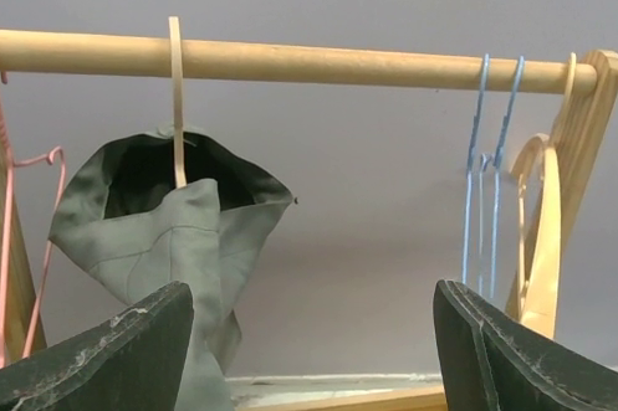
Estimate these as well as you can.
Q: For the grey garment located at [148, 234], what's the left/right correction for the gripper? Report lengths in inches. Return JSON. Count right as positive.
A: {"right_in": -5}
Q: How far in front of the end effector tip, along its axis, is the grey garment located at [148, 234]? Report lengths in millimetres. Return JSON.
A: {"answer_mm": 171}
